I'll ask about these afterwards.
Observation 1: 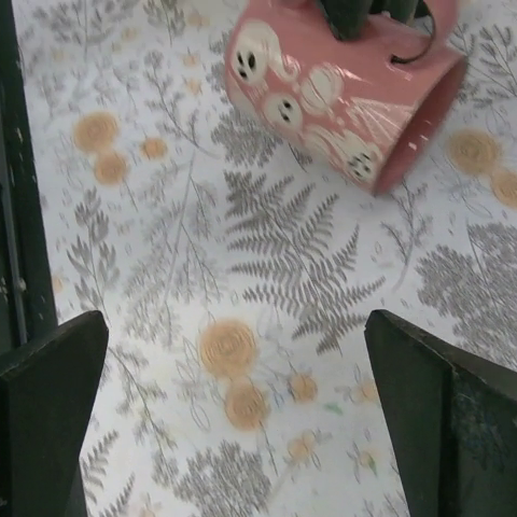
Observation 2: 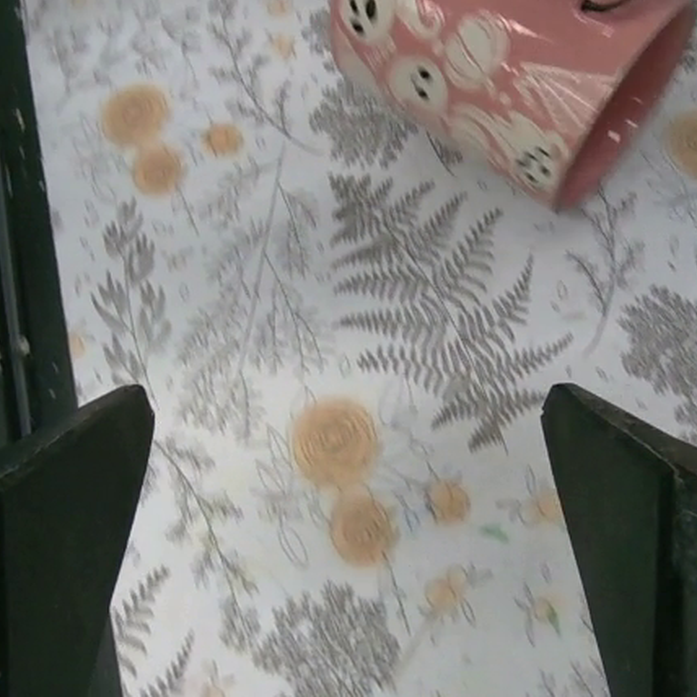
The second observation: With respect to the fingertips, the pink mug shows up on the right side of the frame.
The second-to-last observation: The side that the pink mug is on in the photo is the right.
